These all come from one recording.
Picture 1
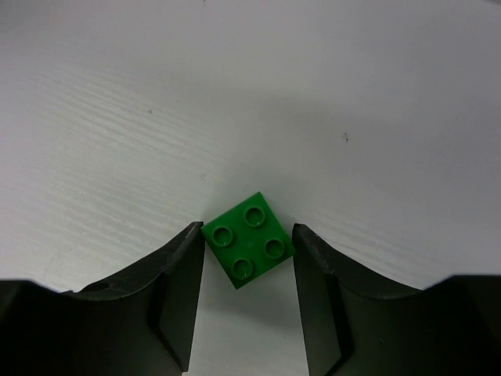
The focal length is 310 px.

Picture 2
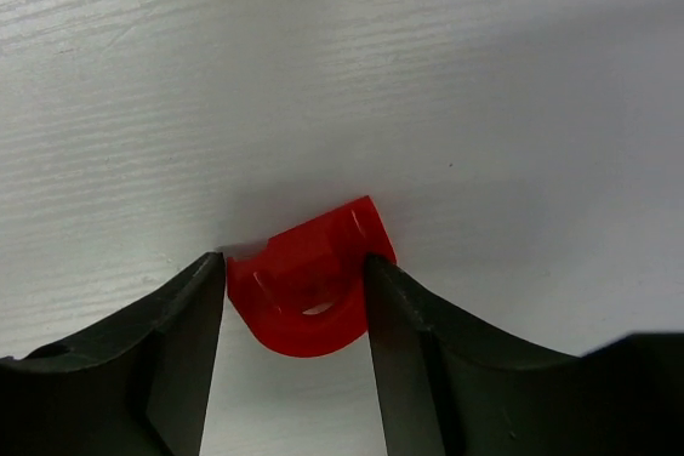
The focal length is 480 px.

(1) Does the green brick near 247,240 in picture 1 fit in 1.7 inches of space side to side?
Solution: yes
